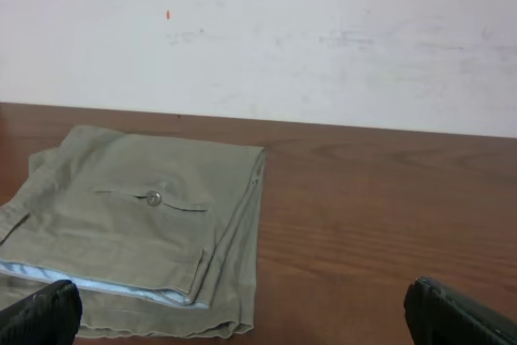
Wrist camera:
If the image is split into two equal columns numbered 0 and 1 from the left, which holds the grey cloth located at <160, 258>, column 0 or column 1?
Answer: Column 0
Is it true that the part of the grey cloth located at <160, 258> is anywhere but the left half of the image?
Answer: No
